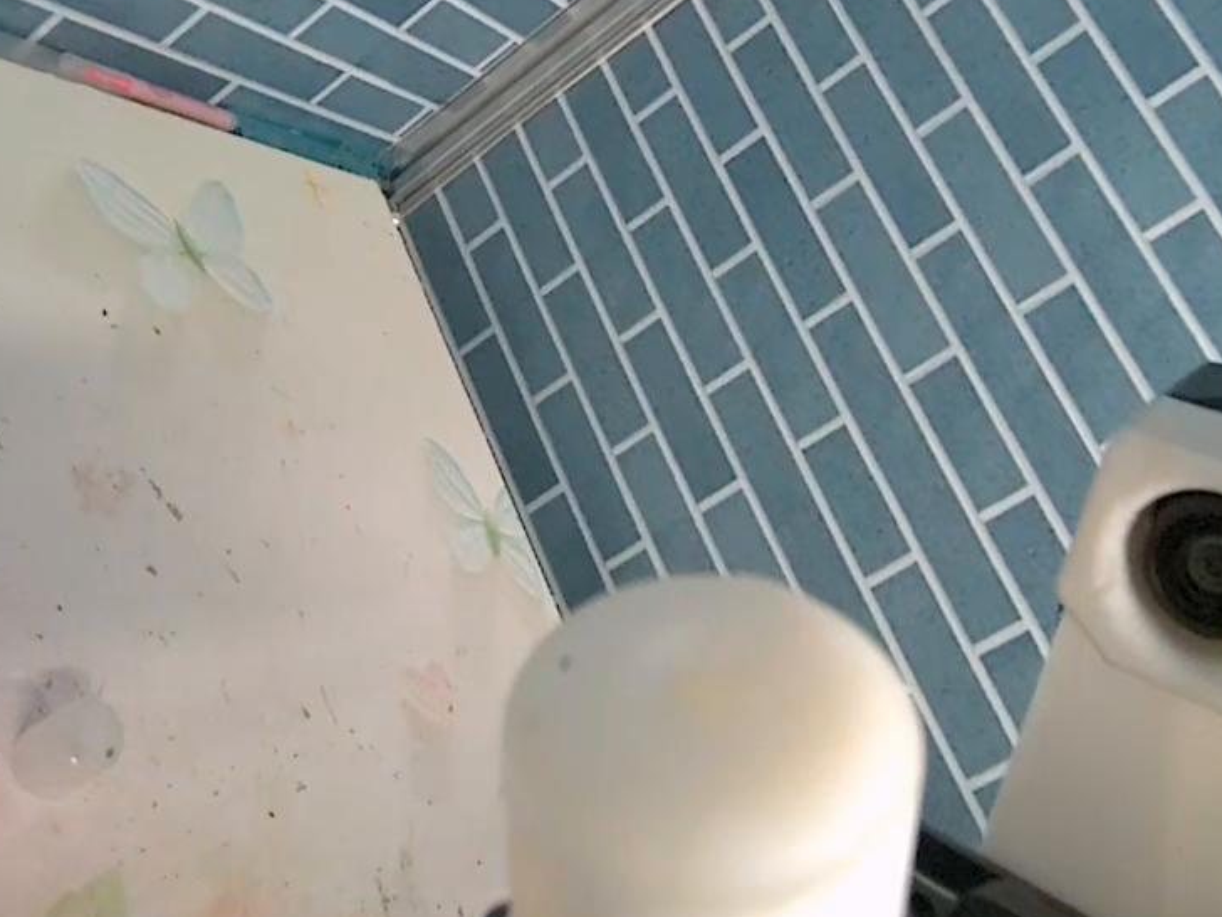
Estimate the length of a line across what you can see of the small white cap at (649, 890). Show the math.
Actual span ≈ 2.2 cm
Edges: (510, 889), (905, 894)
Span in the image = √((905 − 510)² + (894 − 889)²) = 395 px
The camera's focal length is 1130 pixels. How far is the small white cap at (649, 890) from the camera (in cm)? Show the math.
Depth = focal length × actual span / span in the image = 1130 × 2.2 / 395 = 6.3 cm
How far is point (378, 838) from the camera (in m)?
0.502
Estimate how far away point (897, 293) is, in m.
0.727
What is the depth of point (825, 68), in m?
0.760
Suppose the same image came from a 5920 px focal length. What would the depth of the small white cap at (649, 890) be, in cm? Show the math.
Depth = focal length × actual span / span in the image = 5920 × 2.2 / 395 = 33.0 cm
